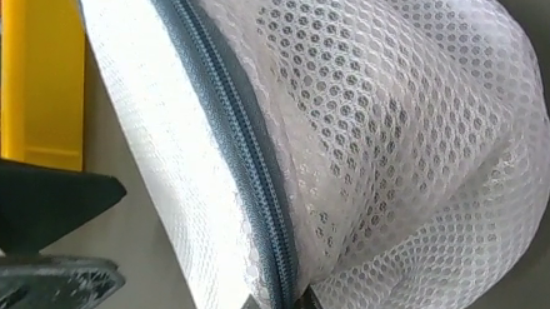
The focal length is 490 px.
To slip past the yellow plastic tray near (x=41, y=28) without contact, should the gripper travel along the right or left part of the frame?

right

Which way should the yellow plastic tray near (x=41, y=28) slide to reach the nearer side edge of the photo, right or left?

left

